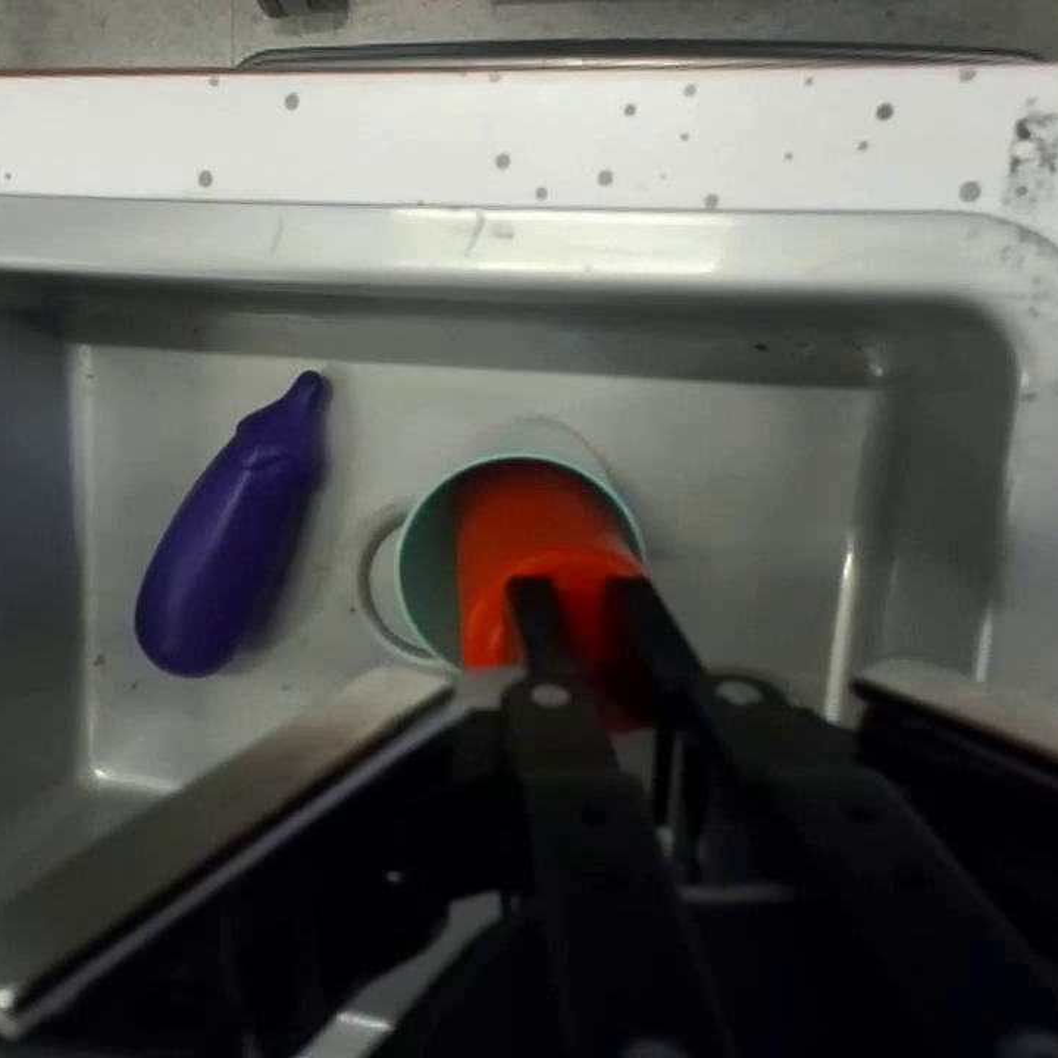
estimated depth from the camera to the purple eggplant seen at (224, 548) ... 11 in
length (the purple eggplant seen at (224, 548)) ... 3 in
